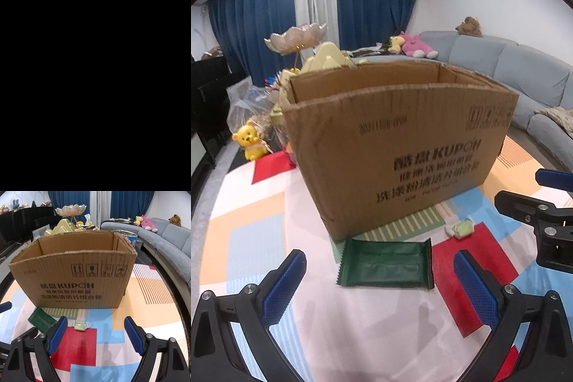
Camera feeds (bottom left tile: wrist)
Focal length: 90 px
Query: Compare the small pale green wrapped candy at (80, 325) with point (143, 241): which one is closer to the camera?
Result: the small pale green wrapped candy at (80, 325)
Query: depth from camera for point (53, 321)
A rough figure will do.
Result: ~19 centimeters
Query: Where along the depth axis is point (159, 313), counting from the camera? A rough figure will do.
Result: ~21 centimeters
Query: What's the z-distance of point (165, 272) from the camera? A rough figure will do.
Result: ~104 centimeters
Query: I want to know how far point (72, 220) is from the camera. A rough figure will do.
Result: ~192 centimeters
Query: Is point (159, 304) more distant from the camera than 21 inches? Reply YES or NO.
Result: NO
